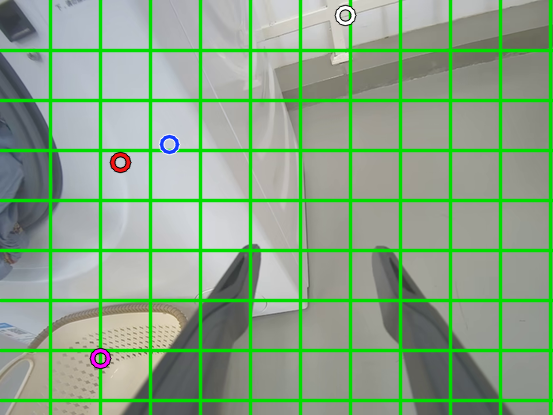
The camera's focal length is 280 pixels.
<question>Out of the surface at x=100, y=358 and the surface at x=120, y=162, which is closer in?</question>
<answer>surface at x=120, y=162</answer>
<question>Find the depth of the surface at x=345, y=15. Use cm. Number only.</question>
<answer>79.0</answer>
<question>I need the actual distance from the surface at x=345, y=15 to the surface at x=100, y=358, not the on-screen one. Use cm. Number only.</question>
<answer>99.6</answer>
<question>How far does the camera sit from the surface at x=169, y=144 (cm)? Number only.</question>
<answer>23.3</answer>
